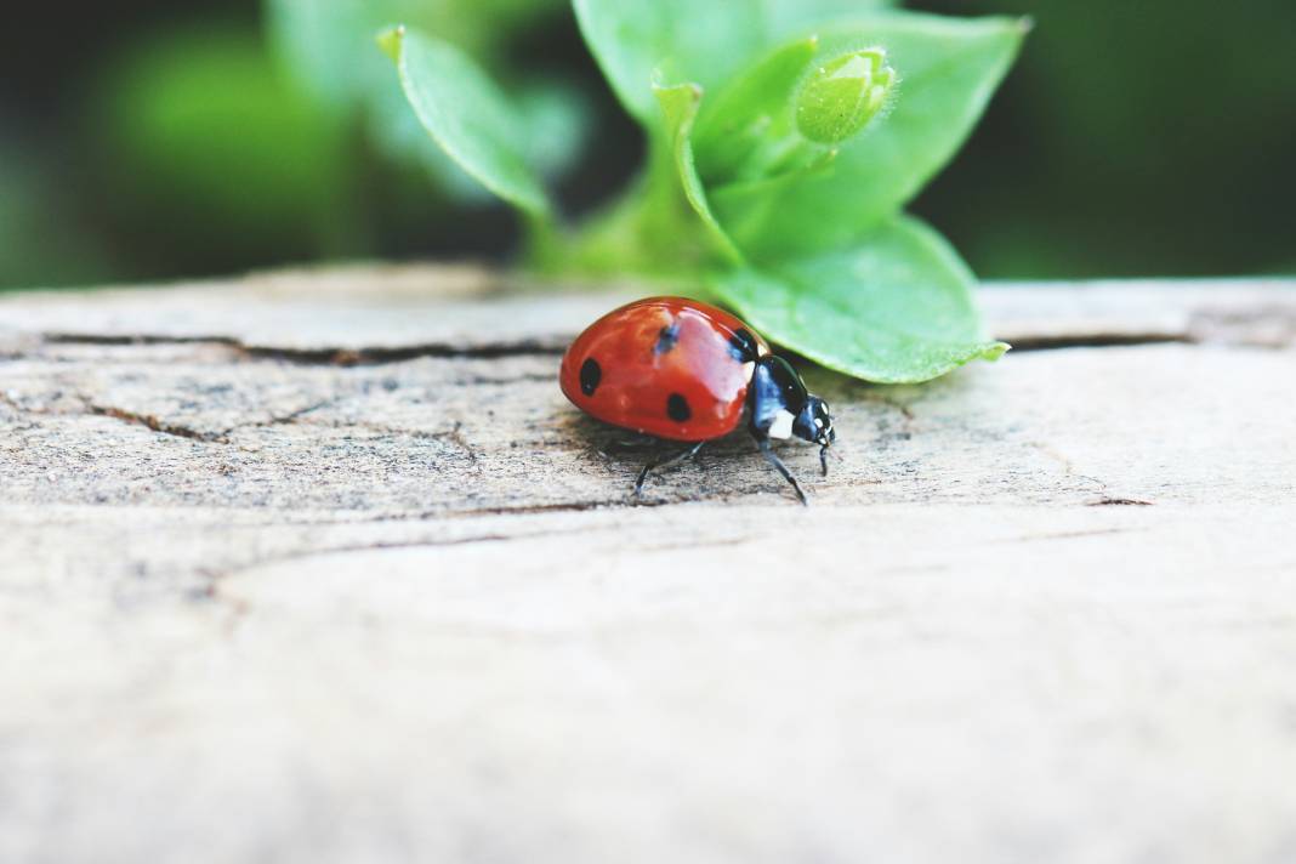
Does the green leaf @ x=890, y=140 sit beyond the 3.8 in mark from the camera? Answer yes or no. no
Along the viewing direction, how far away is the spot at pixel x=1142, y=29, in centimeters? I'd estimate 6.1 cm.
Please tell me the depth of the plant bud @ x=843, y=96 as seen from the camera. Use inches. 1.6 in from the camera.
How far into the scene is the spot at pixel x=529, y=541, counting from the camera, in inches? It's roughly 1.4 in from the lens.
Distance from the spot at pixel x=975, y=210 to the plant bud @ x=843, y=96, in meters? I'd say 0.024 m.
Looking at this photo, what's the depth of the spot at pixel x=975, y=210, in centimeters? Its depth is about 6.2 cm.
